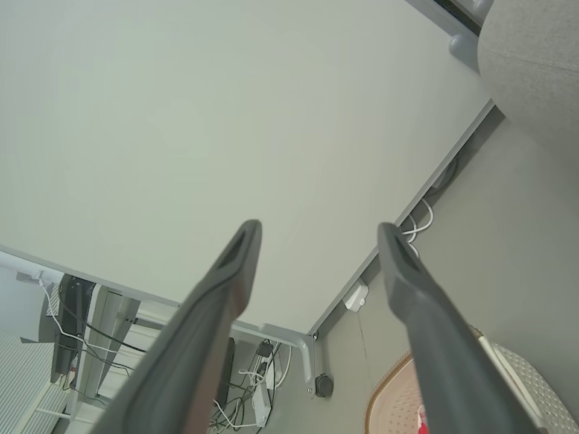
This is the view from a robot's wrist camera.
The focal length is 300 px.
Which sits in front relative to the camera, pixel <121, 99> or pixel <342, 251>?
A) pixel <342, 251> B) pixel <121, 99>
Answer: B)
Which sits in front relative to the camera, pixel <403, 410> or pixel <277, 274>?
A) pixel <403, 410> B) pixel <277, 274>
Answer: A)
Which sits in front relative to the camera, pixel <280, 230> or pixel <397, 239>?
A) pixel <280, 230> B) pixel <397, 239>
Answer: B)
